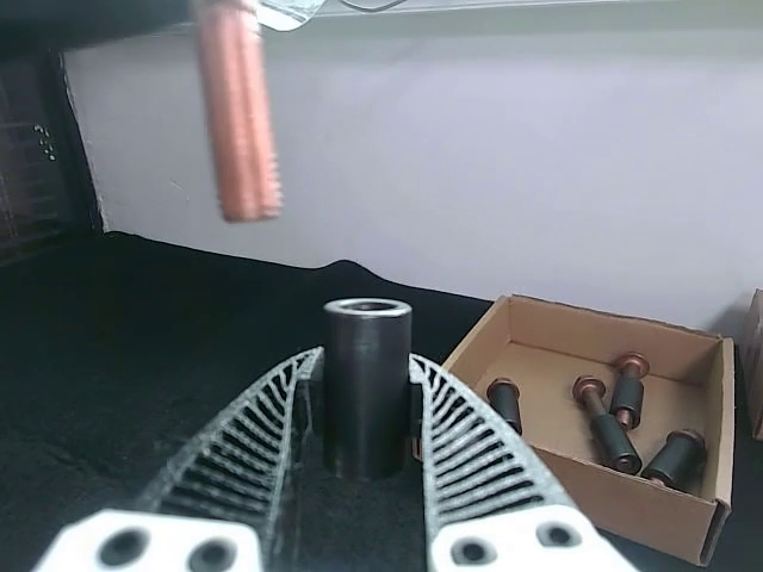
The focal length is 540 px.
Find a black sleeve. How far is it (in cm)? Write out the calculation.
Position in the image: (367, 399)
Edge pixels: (323, 389), (420, 389)
Size in pixels = 420 - 323 = 97 px
True size: about 2.2 cm
Distance from the camera = focal length * true size / size in pixels = 540 * 2.2 / 97 = 12.2 cm
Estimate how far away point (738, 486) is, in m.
0.286
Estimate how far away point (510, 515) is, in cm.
8.1
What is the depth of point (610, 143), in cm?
40.5
